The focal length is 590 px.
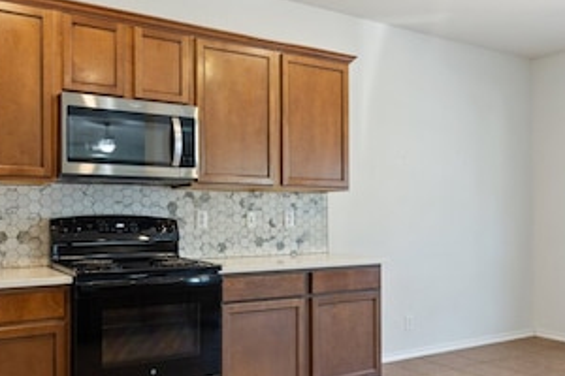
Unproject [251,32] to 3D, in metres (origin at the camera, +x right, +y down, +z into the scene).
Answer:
(-0.22, -1.06, 4.05)

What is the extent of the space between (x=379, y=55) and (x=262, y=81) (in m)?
1.45

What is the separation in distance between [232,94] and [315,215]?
3.91 feet

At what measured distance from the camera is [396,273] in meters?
4.72

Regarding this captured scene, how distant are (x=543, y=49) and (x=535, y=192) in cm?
136

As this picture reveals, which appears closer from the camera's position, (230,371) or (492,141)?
(230,371)

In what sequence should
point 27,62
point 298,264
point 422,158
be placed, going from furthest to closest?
point 422,158
point 298,264
point 27,62

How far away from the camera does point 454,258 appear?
514cm

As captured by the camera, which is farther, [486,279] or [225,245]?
[486,279]

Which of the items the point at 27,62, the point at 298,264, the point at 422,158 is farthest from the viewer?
the point at 422,158

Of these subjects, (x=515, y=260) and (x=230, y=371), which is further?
(x=515, y=260)

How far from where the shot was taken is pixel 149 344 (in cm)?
290

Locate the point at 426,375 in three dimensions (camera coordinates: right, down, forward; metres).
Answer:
(1.06, 1.38, 4.29)

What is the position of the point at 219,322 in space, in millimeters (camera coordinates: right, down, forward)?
(-338, 722, 3105)

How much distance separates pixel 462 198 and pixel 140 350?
11.1 ft

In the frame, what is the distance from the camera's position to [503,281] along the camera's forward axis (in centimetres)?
553

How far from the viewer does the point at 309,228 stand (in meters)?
4.26

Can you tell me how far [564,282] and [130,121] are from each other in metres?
4.35

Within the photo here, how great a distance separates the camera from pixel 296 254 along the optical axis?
161 inches

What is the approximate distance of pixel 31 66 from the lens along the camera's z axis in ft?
9.47

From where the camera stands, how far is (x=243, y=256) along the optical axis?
3.91 m

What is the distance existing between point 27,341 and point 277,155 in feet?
5.94

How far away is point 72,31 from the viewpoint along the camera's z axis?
301 centimetres
